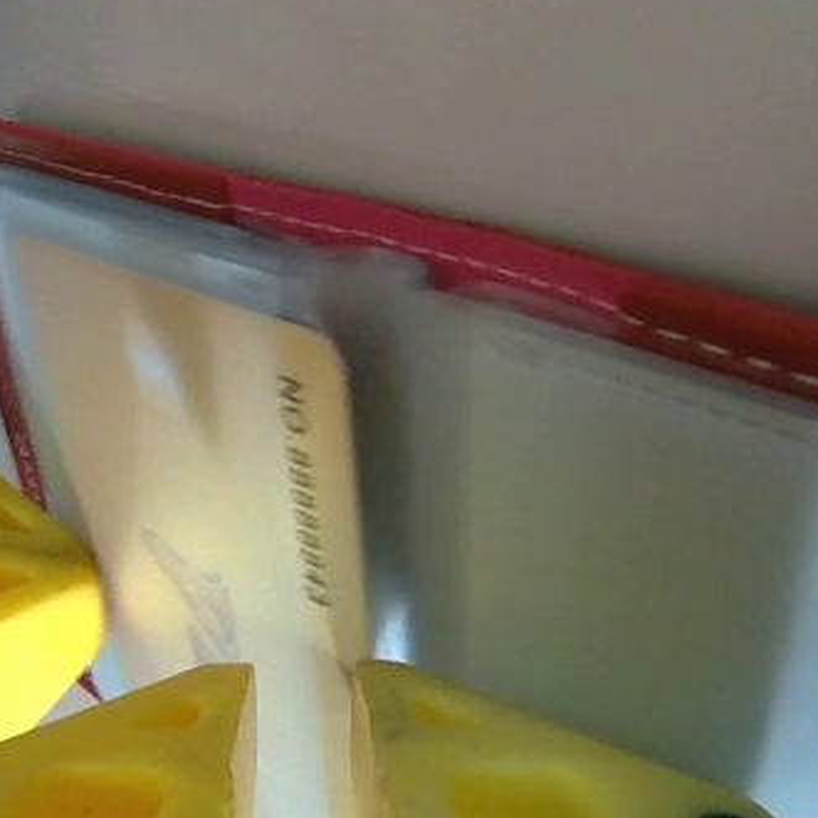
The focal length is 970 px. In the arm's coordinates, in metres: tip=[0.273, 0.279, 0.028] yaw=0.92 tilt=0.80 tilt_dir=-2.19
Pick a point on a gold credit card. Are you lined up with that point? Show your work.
Gold credit card: pixel (211, 463)
Spot straight below the gripper: (396, 642)
Offset right in the image ≈ -0.022 m
Offset up in the image ≈ 0.014 m
Image right, in the arm's axes = (cos(yaw), sin(yaw)) = (cos(0.92), sin(0.92)) = (0.606, 0.796)
Image up, in the arm's axes = (-sin(yaw), cos(yaw)) = (-0.796, 0.606)
Move = offset right × image right + offset up × image up = -0.022 × (0.606, 0.796) + 0.014 × (-0.796, 0.606) = (-0.024, -0.009) m
Target = tip + move = (0.273, 0.279) + (-0.024, -0.009) = (0.249, 0.270) m
Length of the move = √((-0.024)² + (-0.009)²) = 0.026 m
Lined up (within 0.02 m)? 0.026 ≥ 0.02, so no
